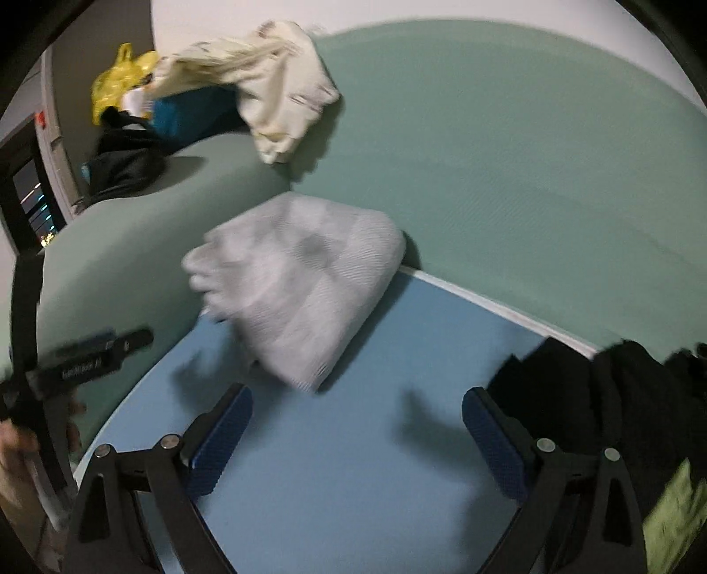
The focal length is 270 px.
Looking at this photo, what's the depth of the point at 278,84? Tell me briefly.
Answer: It's roughly 11.1 inches from the lens.
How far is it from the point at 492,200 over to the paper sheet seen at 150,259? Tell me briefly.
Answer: This image doesn't seem to have a paper sheet in it.
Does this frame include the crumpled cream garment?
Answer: Yes
